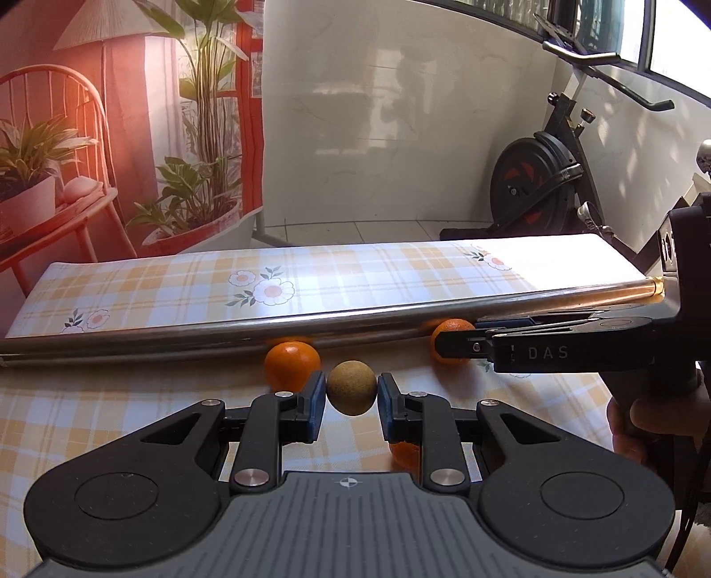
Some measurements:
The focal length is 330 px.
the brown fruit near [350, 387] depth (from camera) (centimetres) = 13.7
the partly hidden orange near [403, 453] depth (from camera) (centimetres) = 16.9
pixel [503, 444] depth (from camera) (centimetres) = 6.8
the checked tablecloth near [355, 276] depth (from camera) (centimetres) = 33.3
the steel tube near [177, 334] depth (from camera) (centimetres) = 21.8
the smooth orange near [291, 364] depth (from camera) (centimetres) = 20.7
